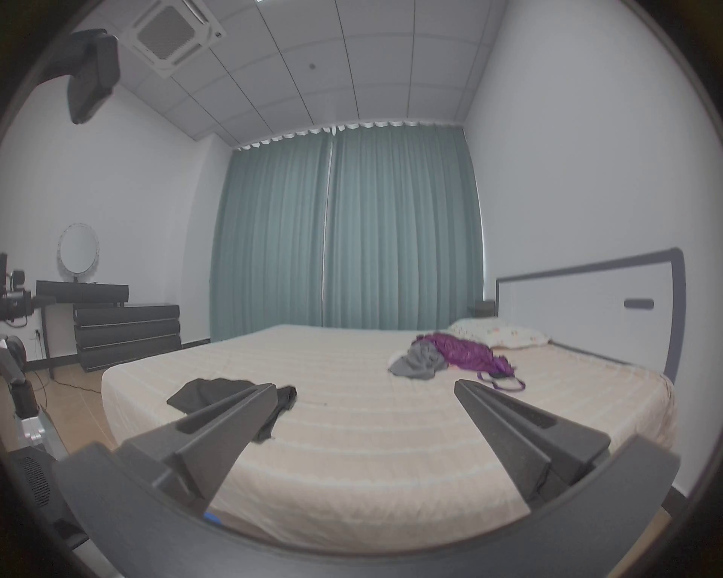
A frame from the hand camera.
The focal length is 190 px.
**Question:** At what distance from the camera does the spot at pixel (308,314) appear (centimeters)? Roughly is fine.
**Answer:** 202 cm

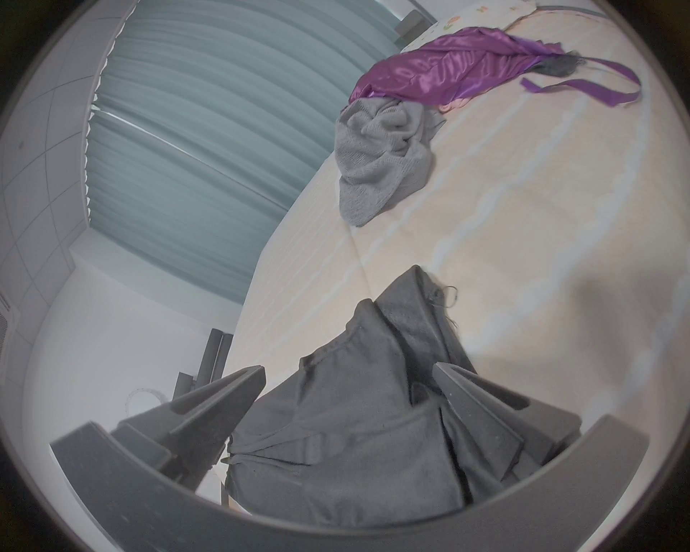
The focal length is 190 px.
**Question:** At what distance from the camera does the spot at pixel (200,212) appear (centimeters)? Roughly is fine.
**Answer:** 141 cm

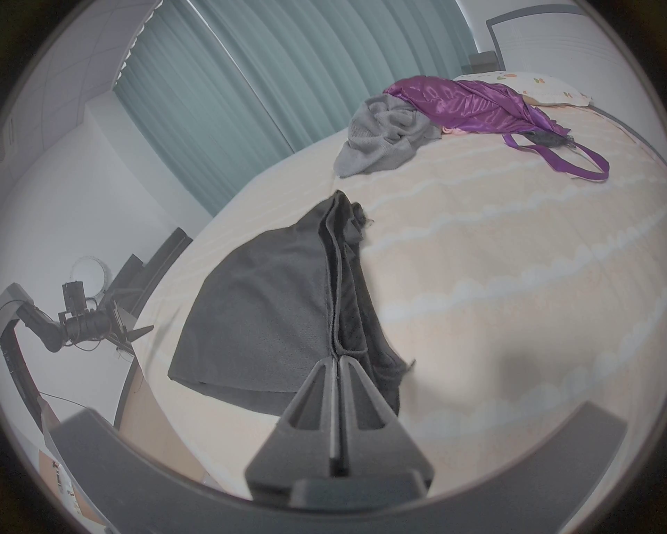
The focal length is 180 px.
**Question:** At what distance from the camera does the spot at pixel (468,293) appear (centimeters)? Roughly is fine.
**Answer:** 10 cm

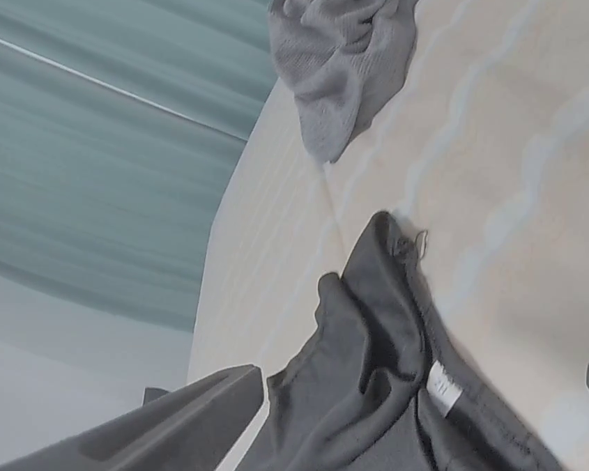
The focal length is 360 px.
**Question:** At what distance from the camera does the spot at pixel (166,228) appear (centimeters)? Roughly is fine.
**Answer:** 207 cm

